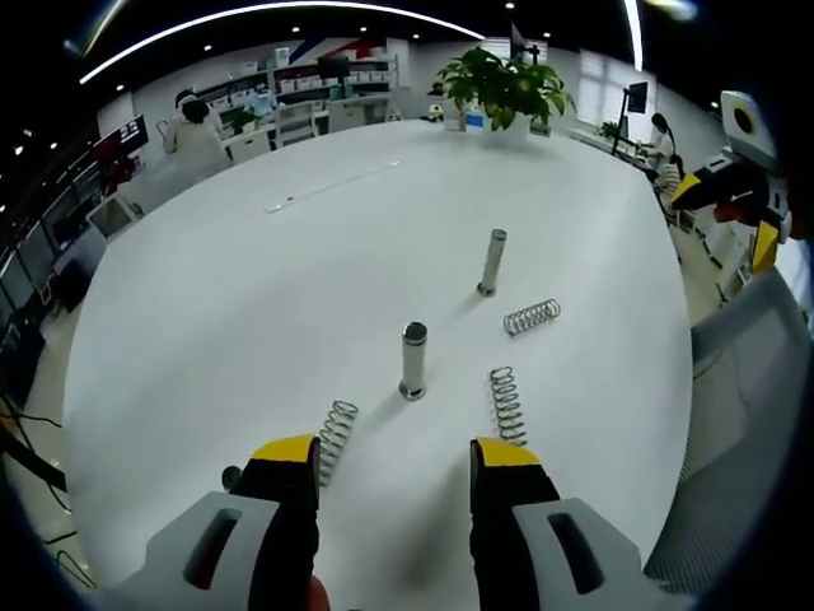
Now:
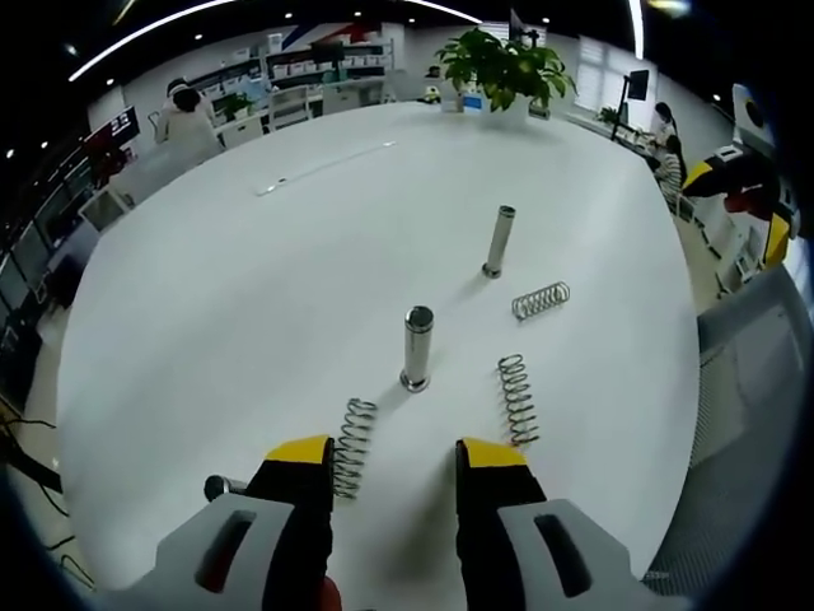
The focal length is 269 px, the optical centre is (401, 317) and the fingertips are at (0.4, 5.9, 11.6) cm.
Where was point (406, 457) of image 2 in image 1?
[404, 460]
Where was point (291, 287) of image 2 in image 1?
[296, 301]
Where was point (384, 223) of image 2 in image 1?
[386, 243]
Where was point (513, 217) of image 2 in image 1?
[504, 239]
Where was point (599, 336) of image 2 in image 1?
[589, 350]
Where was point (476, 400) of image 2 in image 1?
[470, 408]
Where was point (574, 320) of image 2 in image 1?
[565, 335]
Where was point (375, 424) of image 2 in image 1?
[375, 429]
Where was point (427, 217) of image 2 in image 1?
[427, 237]
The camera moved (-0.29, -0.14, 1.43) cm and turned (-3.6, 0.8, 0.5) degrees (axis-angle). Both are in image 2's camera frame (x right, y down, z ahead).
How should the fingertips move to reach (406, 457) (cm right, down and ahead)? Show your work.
In image 1: (404, 460)
Lens distortion: small
Without the rotation = (404, 460) rotated by (3.6, -0.8, -0.5) degrees = (401, 439)
Parallax in y = 439 - 457 = -18 px
Pixels from centre = 439 - 317 = 122 px
Depth = (focal length * move down - pixels from centre * move ahead) / parallax = (269 * (-0.14) - 122 * 1.43) / (-18) = (-37.66 - 174.46) / (-18) = -212.12 / (-18) = 11.8 cm
Right of the camera ~ 0.3 cm
Down from the camera ~ 6.8 cm
Offset = (right, down, depth) - fingertips = (0.3, 6.8, 11.8) - (0.4, 5.9, 11.6) = (-0.1, 0.9, 0.2) cm
Between the fingers? yes
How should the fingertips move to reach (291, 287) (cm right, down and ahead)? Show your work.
In image 1: (296, 301)
Lens distortion: small
Without the rotation = (296, 301) rotated by (3.6, -0.8, -0.5) degrees = (291, 285)
Parallax in y = 285 - 287 = -2 px, too small to triangulate
Estimated depth ~ 20.3 cm
Right of the camera ~ -8.8 cm
Down from the camera ~ -2.4 cm
Offset = (right, down, depth) - fingertips = (-8.8, -2.4, 20.3) - (0.4, 5.9, 11.6) = (-9.2, -8.3, 8.7) cm
Between the fingers? no
